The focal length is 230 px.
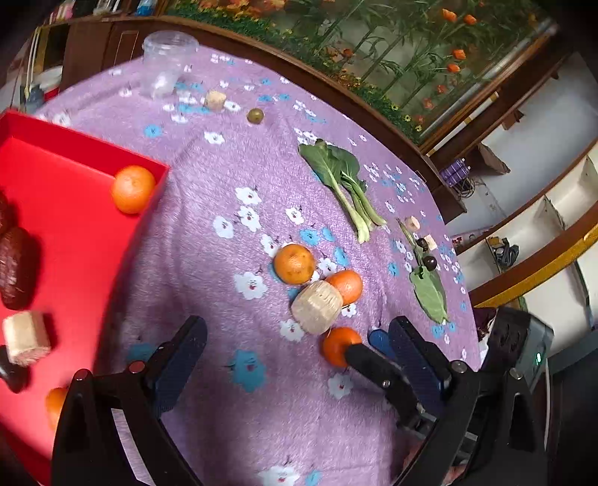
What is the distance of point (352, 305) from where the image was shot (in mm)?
221

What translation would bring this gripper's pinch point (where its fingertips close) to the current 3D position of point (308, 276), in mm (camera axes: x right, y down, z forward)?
(8, -15, 52)

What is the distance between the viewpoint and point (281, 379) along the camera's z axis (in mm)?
146

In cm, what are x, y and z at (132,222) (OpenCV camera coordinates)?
(-12.2, -2.2, 13.6)

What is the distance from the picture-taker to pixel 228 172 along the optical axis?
0.217m

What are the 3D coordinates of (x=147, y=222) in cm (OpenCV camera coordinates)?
(-10.7, -2.1, 13.7)

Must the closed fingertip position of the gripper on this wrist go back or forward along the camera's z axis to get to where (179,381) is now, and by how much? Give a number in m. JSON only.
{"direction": "back", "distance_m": 0.058}

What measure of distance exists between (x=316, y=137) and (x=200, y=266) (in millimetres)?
318

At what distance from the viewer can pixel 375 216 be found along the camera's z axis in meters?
0.319

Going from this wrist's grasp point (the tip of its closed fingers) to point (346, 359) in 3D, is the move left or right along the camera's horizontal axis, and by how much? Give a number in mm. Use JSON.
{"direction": "right", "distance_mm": 35}

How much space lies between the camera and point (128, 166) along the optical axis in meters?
0.130

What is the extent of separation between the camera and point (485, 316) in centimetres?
98.9

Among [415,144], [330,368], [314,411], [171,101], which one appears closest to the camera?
[314,411]

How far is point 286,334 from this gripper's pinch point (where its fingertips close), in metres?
0.048

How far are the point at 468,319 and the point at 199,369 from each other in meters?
0.513

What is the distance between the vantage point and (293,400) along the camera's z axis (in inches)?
5.59

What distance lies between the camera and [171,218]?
0.156m

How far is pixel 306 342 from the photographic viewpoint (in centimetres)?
17.3

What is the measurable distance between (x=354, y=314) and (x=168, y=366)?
0.184m

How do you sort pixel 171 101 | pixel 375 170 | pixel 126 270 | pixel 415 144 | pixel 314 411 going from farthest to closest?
pixel 415 144, pixel 375 170, pixel 171 101, pixel 314 411, pixel 126 270

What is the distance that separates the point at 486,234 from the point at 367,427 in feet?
4.597

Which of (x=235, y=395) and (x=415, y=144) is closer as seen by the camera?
(x=235, y=395)

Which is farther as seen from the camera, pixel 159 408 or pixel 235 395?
pixel 235 395

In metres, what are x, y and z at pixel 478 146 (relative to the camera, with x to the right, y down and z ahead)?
(1.248, -0.729, 1.099)

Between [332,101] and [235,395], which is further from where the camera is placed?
[332,101]

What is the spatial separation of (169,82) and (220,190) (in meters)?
0.193

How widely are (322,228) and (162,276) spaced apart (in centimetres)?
16.5
